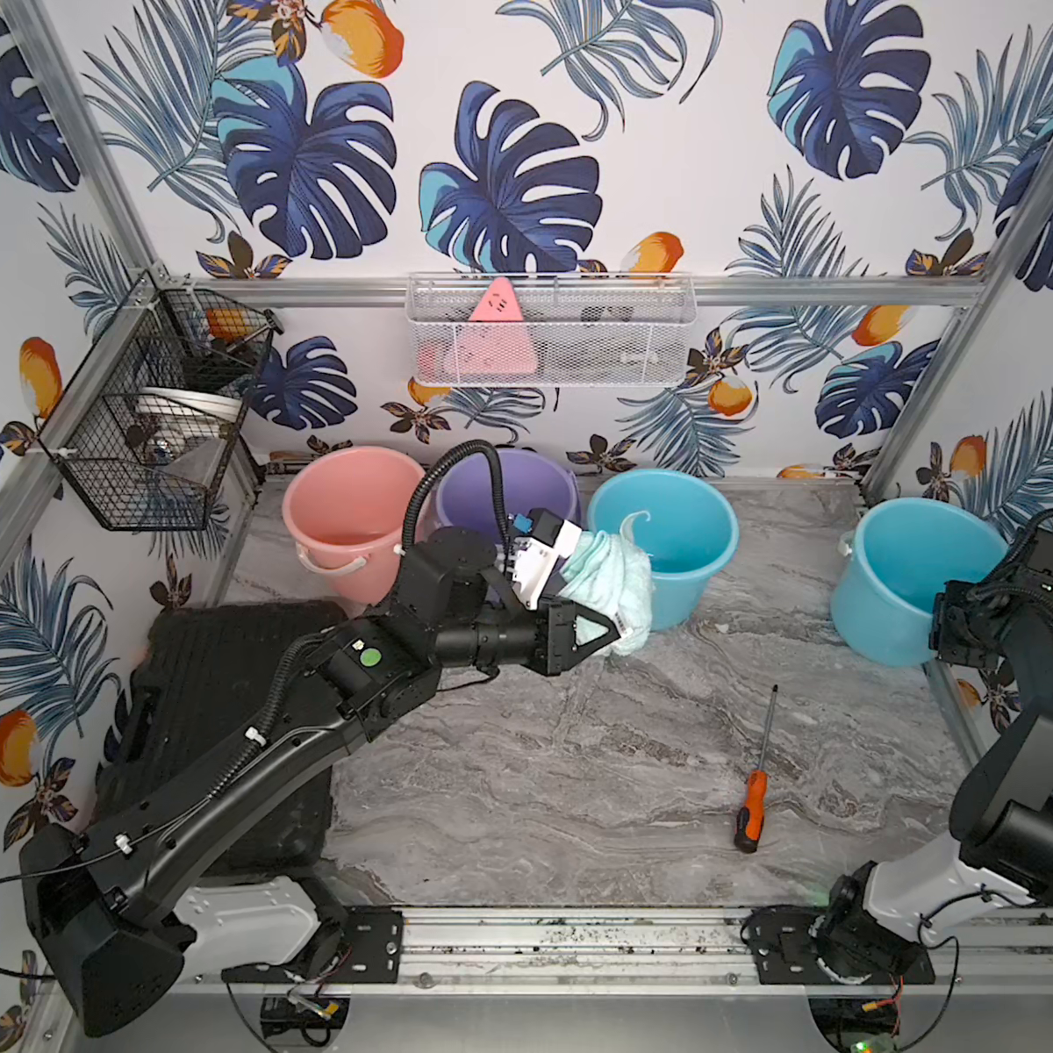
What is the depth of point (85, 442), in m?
0.756
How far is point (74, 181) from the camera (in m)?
0.812
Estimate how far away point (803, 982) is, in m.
0.734
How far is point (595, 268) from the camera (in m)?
0.939
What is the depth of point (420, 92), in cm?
76.8
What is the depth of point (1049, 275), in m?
0.856
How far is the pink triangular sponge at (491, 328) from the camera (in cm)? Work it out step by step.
Real size ≈ 13.3 cm
Edge pixels: (491, 279), (491, 376)
Size in pixels = 376 - 279 = 97 px
Focal length ≈ 660 px
Depth = focal length * real size / size in pixels = 660 * 13.3 / 97 = 90.5 cm
